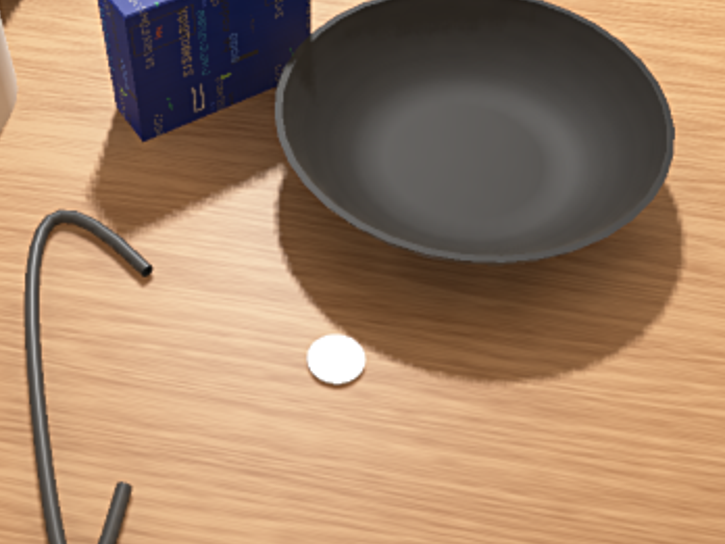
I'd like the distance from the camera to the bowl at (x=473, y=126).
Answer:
approximately 475 mm
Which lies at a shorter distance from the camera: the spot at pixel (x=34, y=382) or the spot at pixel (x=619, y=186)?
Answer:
the spot at pixel (x=34, y=382)
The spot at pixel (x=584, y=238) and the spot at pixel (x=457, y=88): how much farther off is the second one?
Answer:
approximately 81 mm
